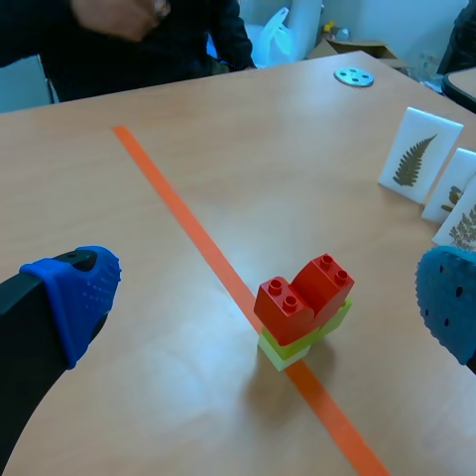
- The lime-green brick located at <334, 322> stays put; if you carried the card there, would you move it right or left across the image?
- Left.
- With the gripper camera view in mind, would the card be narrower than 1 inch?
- No.
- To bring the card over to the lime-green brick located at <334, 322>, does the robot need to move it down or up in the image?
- Down.
